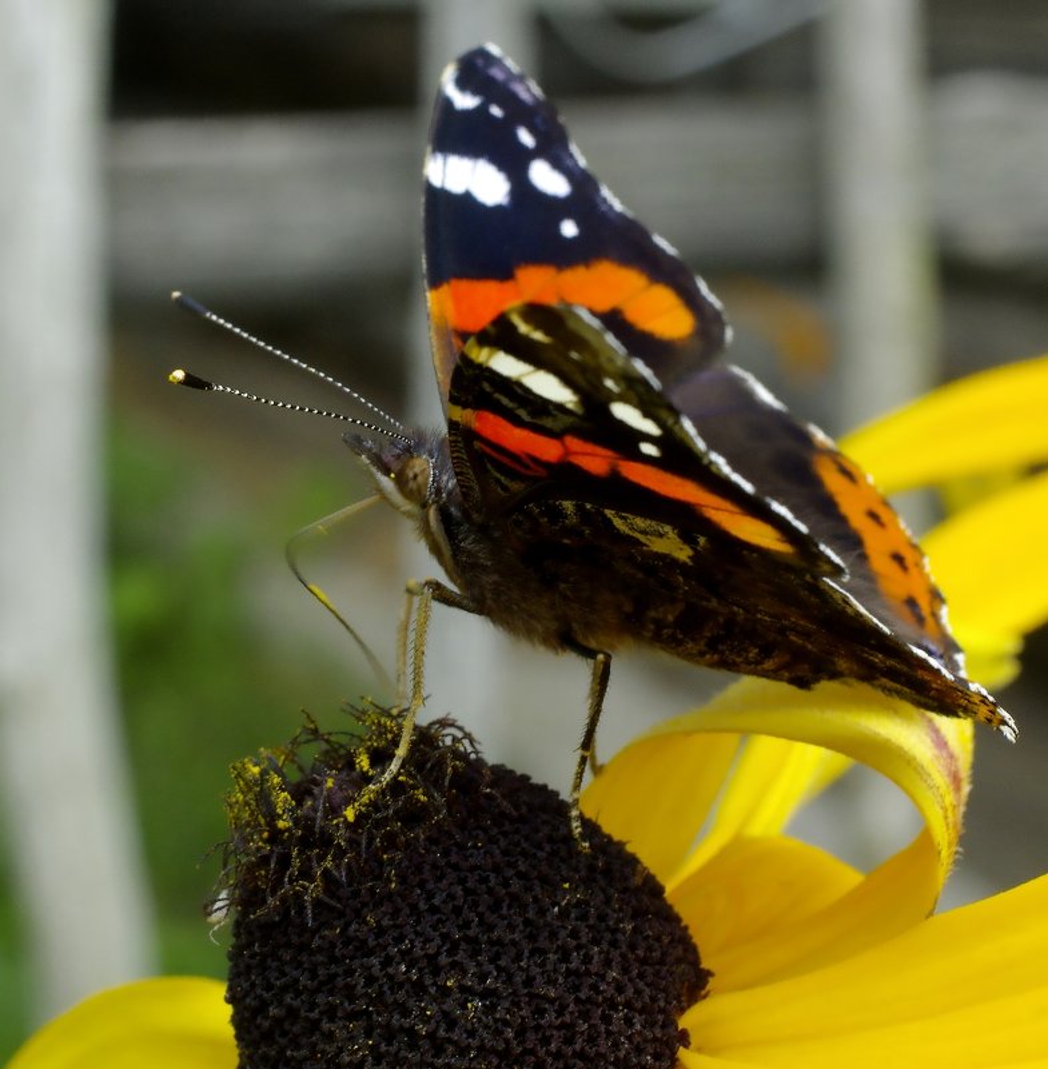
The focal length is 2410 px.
Operator: Work out how far the flower disc florets is from the camera's viewpoint. Roughly is fine. Don't use digits.
Robot: nine centimetres
Operator: What would the flower disc florets measure tip to tip? Roughly is fine. Don't use digits.
Robot: two centimetres
